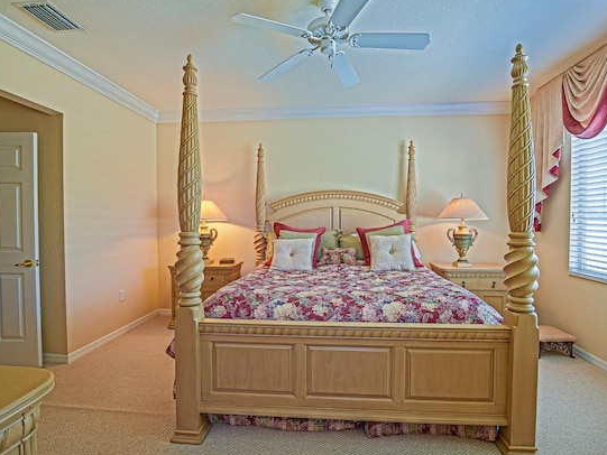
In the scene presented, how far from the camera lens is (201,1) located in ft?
7.48

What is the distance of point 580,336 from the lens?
11.0 ft

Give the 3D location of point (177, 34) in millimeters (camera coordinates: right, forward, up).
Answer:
(-950, 2668, 1465)

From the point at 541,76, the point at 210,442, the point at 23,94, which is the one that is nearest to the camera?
the point at 210,442

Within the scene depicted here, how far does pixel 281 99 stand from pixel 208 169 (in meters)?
1.39

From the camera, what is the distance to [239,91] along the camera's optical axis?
12.9 feet

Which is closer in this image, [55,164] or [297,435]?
[297,435]

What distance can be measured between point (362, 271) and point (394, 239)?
1.73 ft

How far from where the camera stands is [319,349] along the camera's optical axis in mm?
2153

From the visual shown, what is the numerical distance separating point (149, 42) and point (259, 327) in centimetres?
237

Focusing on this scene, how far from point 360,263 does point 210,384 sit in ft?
6.64

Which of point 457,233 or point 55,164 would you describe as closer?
point 55,164

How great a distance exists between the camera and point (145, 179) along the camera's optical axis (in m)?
4.53

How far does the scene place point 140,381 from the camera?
292 centimetres

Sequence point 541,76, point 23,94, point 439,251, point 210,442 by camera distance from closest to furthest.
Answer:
point 210,442 < point 23,94 < point 541,76 < point 439,251

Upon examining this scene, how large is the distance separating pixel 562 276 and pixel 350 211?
92.6 inches

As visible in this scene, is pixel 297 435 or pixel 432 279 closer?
pixel 297 435

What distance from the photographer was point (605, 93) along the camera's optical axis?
110 inches

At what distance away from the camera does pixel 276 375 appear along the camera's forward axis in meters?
2.18

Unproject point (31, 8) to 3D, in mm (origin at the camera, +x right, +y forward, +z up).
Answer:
(-1810, 2359, 1463)

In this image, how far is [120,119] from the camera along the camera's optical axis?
4002 mm

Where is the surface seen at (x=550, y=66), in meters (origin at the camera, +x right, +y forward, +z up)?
(2.30, 3.25, 1.50)

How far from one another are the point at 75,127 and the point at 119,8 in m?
1.45
